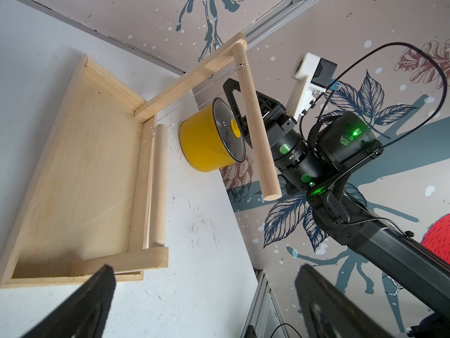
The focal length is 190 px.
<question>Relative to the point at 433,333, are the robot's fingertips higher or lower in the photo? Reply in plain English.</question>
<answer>The robot's fingertips are higher in the photo.</answer>
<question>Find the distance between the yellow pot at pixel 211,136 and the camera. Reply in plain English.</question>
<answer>The range from the camera to the yellow pot at pixel 211,136 is 44.6 centimetres.</answer>
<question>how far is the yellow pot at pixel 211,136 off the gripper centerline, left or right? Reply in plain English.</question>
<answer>To line the gripper up with the yellow pot at pixel 211,136, it needs to move 1.4 centimetres right.</answer>
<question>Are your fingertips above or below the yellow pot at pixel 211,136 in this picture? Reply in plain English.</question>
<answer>In the picture, the fingertips are below the yellow pot at pixel 211,136.</answer>
